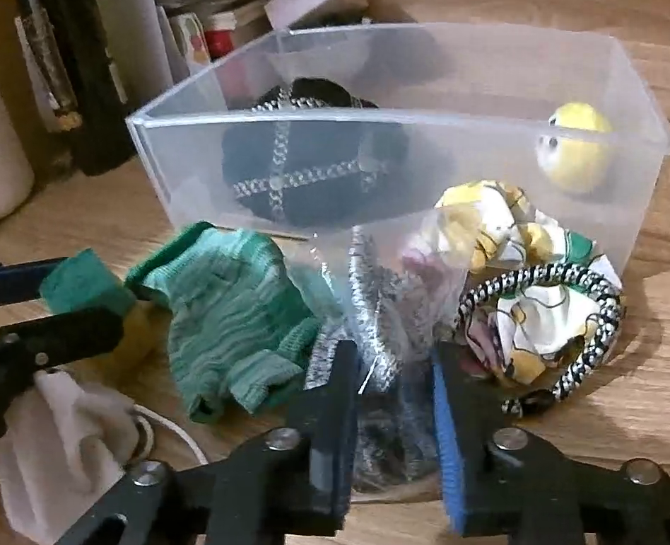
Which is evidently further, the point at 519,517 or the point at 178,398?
the point at 178,398

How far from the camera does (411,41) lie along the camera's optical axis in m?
0.26

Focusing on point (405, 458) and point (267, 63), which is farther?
point (267, 63)

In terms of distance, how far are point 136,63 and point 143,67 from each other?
1.1 cm

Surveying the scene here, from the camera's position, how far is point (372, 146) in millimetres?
159

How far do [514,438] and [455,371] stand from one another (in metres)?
0.03

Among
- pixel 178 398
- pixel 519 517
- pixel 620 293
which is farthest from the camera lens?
pixel 178 398

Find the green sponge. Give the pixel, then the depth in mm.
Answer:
(85,284), 176 mm

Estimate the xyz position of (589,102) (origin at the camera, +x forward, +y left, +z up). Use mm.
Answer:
(233, -164, 111)

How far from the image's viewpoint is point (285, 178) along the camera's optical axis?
19.2 centimetres

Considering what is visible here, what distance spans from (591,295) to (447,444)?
82mm

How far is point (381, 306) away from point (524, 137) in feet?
0.24

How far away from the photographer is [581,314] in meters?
0.13

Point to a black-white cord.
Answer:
[610, 316]

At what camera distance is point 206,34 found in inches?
13.43

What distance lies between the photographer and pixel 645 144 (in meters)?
0.11

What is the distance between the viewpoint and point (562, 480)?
2.43 inches

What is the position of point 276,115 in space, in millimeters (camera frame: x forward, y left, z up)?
(166, 25, 62)

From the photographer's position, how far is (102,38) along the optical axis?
302 millimetres
